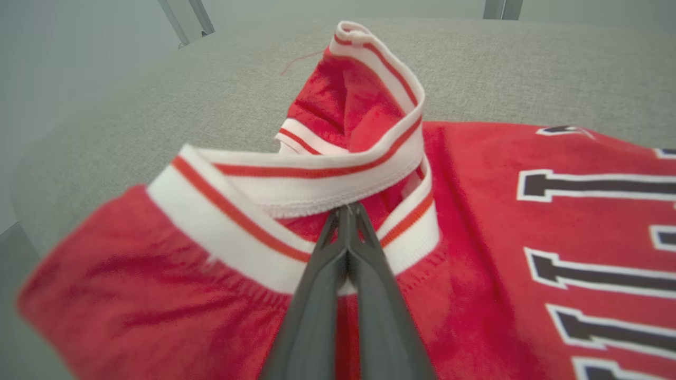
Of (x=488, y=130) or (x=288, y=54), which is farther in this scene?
(x=288, y=54)

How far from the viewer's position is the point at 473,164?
116mm

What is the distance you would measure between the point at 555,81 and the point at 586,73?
0.093 feet

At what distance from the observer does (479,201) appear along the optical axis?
4.15 inches

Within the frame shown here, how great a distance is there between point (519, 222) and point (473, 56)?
0.19 metres

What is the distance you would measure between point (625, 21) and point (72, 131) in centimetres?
93.5

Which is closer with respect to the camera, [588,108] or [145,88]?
[588,108]

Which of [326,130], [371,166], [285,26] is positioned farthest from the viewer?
[285,26]

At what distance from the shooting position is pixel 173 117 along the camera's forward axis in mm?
273

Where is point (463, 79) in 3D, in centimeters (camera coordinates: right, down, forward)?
(9.9, -8.8, 20.7)

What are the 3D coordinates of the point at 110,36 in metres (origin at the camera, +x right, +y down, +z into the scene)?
(-0.665, -0.449, 0.716)

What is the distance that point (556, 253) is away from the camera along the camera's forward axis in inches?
3.45

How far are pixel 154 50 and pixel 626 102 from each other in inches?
44.54

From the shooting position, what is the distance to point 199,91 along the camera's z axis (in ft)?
0.98

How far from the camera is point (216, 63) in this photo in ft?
1.15

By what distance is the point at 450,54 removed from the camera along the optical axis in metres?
0.24

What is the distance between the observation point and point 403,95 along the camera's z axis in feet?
0.41

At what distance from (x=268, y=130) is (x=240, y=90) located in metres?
0.09

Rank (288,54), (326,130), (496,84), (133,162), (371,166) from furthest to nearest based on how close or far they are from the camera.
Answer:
(288,54), (133,162), (496,84), (326,130), (371,166)

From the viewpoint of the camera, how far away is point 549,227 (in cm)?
9.2

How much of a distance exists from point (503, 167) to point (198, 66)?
1.313 feet

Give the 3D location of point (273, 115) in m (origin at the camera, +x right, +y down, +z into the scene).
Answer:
(-0.058, -0.066, 0.229)
